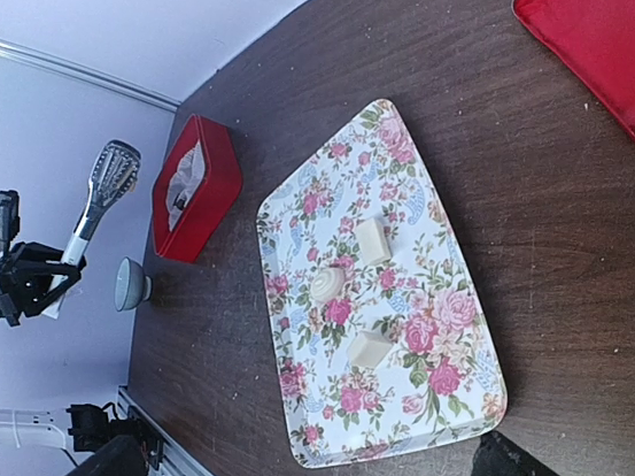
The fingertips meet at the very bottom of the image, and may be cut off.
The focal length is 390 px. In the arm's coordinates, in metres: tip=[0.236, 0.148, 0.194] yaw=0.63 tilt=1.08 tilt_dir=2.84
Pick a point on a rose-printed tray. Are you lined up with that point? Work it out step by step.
Rose-printed tray: pixel (435, 393)
Spot straight below the gripper: (527, 408)
Gap right in the image ≈ -0.066 m
Gap up in the image ≈ 0.018 m
Image right, in the arm's axes = (cos(yaw), sin(yaw)) = (cos(0.63), sin(0.63)) = (0.808, 0.589)
Image up, in the arm's axes = (-sin(yaw), cos(yaw)) = (-0.589, 0.808)
Move = gap right · image right + gap up · image up = -0.066 · (0.808, 0.589) + 0.018 · (-0.589, 0.808) = (-0.064, -0.024) m
Goal = tip + move = (0.236, 0.148) + (-0.064, -0.024) = (0.172, 0.124) m
Distance to move = √((-0.064)² + (-0.024)²) = 0.068 m
Lined up (within 0.02 m)? 0.068 ≥ 0.02, so no
